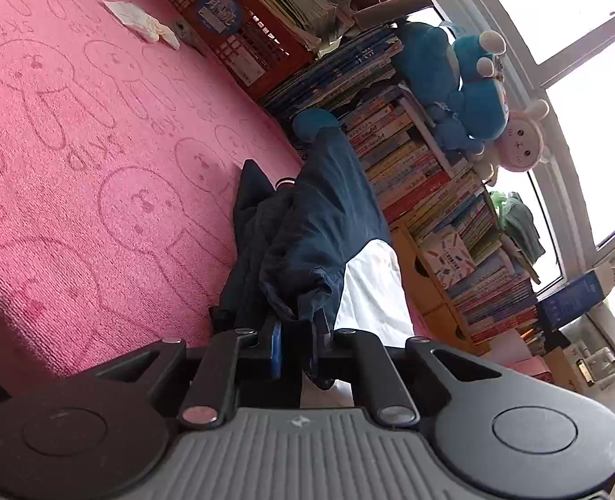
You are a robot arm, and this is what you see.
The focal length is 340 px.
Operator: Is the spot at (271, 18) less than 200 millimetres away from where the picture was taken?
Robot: no
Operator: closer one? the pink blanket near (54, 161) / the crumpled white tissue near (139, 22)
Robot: the pink blanket
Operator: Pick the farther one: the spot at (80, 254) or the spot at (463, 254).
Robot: the spot at (463, 254)
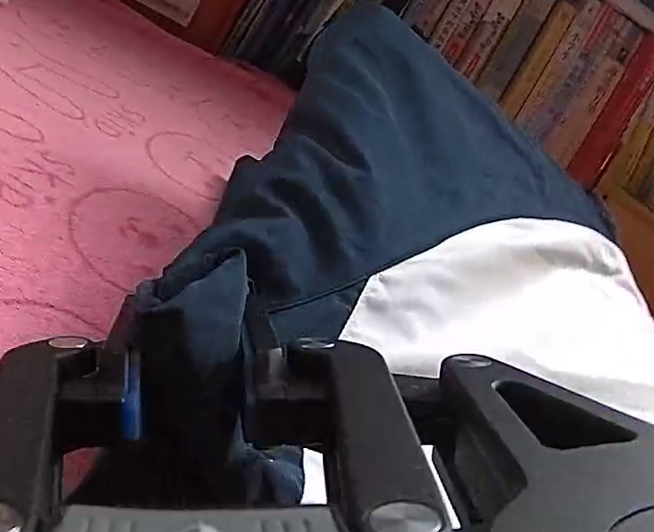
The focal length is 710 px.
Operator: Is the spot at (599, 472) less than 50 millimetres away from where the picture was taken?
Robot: no
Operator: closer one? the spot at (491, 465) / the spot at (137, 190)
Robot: the spot at (491, 465)
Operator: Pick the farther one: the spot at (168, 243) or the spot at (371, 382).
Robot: the spot at (168, 243)
